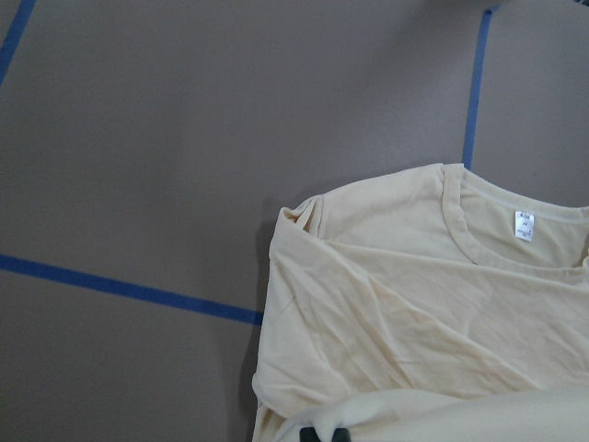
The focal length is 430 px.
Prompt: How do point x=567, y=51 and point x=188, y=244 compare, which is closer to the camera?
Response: Point x=188, y=244.

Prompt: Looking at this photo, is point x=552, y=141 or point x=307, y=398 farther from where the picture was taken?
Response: Point x=552, y=141.

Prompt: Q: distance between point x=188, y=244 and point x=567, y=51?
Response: Approx. 458 millimeters.

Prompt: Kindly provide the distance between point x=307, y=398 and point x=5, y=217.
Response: Approx. 251 millimeters.

